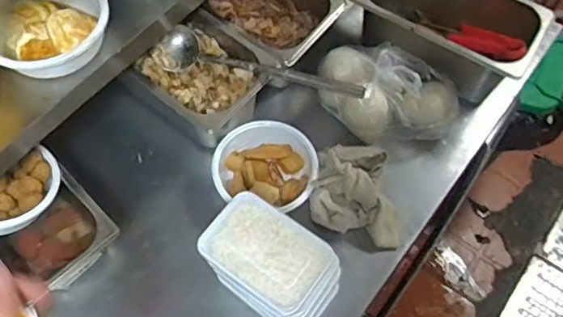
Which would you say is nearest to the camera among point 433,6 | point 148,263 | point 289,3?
point 148,263

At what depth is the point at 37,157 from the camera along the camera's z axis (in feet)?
2.716

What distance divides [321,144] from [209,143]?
0.220 metres

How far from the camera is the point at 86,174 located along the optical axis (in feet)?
3.182

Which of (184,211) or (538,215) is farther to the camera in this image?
(538,215)

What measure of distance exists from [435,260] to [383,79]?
965 mm

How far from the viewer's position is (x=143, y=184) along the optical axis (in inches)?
37.80

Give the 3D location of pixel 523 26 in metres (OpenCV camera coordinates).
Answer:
(0.447, -0.244, 1.002)

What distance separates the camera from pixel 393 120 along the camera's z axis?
92.1 cm

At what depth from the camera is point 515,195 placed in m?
1.897

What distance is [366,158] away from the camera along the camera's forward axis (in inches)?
35.02

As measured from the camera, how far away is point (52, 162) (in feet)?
2.693

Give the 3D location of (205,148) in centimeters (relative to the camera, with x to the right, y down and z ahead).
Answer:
(-13.5, -1.8, 96.0)

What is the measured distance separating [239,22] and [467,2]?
44.8cm

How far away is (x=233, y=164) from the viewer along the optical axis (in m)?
0.945

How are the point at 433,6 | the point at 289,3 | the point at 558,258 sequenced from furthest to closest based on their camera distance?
the point at 558,258, the point at 433,6, the point at 289,3

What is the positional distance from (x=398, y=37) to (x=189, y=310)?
0.579 m

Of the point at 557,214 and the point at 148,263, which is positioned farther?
the point at 557,214

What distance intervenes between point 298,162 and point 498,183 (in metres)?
1.184

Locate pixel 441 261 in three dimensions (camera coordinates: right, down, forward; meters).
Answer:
(0.505, 0.326, 1.717)

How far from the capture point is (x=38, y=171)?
2.689 ft

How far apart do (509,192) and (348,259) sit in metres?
1.211

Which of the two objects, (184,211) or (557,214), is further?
(557,214)
